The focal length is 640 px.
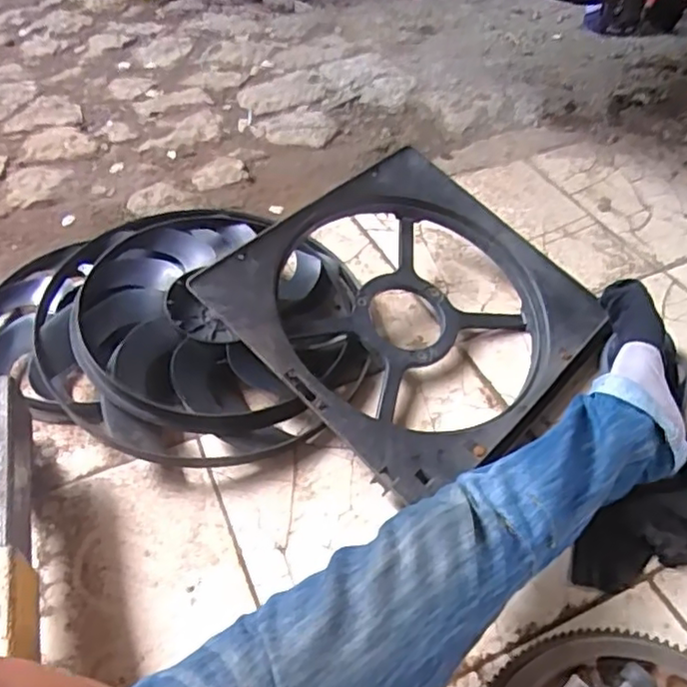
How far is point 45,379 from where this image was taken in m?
0.842

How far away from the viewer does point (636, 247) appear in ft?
3.686

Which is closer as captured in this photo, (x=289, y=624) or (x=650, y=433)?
(x=289, y=624)

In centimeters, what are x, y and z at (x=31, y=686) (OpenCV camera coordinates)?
(-15.3, 16.8, 31.3)

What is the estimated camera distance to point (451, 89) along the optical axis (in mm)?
1526

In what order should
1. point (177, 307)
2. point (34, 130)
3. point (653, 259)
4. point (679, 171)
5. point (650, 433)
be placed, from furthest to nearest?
point (34, 130), point (679, 171), point (653, 259), point (177, 307), point (650, 433)

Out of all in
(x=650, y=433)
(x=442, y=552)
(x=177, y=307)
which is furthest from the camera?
(x=177, y=307)

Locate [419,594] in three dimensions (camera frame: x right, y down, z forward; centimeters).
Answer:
(6.0, 19.6, 50.1)

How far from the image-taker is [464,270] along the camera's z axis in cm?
110.0

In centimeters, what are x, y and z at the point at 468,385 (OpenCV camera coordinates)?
(18.0, 6.1, 92.1)

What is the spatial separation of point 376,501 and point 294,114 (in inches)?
41.72

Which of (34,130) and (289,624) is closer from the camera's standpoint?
(289,624)

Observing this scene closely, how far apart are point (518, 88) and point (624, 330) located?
833 millimetres

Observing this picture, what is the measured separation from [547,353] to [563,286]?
132 mm

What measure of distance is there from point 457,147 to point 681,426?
0.823 m

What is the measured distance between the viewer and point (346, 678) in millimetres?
449

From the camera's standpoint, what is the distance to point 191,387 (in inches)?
33.82

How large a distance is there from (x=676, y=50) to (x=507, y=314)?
1.069 metres

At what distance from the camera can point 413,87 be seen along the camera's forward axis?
4.930 feet

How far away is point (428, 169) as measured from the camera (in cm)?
104.5

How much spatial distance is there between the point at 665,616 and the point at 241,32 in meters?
1.901

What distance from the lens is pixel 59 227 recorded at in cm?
121.7

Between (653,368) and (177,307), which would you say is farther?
(177,307)
